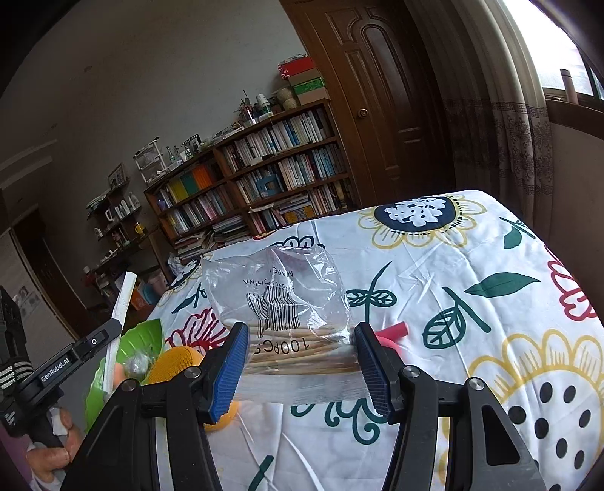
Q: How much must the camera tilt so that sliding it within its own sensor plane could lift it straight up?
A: 29 degrees
